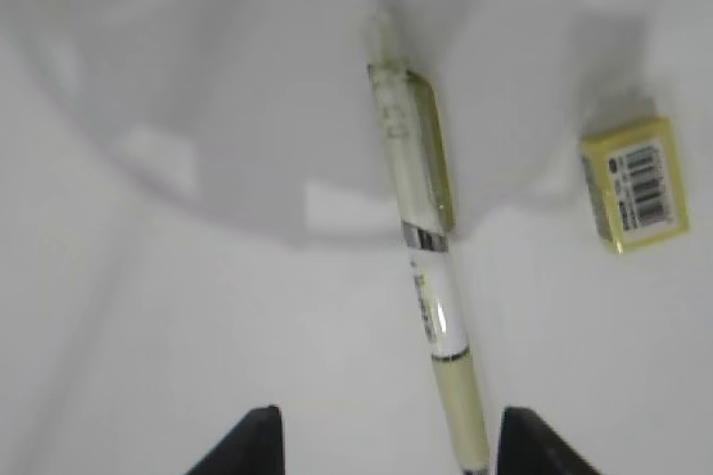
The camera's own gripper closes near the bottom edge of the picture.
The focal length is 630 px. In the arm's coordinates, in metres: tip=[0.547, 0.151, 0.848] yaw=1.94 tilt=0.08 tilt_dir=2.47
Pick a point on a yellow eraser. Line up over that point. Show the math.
Yellow eraser: at (631, 163)
Going straight down, the gripper lands at: (370, 325)
Gap right in the image ≈ 0.068 m
Gap up in the image ≈ 0.049 m
Image right, in the arm's axes = (cos(yaw), sin(yaw)) = (cos(1.94), sin(1.94)) = (-0.361, 0.933)
Image up, in the arm's axes = (-sin(yaw), cos(yaw)) = (-0.933, -0.361)
Move = gap right × image right + gap up × image up = 0.068 × (-0.361, 0.933) + 0.049 × (-0.933, -0.361) = (-0.070, 0.046) m
Goal = tip + move = (0.547, 0.151) + (-0.070, 0.046) = (0.477, 0.197) m
Length of the move = √((-0.070)² + 0.046²) = 0.084 m
Lined up already (within 0.02 m)? 0.084 ≥ 0.02, so no
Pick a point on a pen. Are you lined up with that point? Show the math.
Pen: at (404, 95)
Going straight down, the gripper lands at: (370, 325)
Gap right in the image ≈ 0.008 m
Gap up in the image ≈ 0.065 m
Image right, in the arm's axes = (cos(yaw), sin(yaw)) = (cos(1.94), sin(1.94)) = (-0.361, 0.933)
Image up, in the arm's axes = (-sin(yaw), cos(yaw)) = (-0.933, -0.361)
Move = gap right × image right + gap up × image up = 0.008 × (-0.361, 0.933) + 0.065 × (-0.933, -0.361) = (-0.064, -0.016) m
Goal = tip + move = (0.547, 0.151) + (-0.064, -0.016) = (0.483, 0.135) m
Length of the move = √((-0.064)² + (-0.016)²) = 0.066 m
Lined up (within 0.02 m)? 0.066 ≥ 0.02, so no
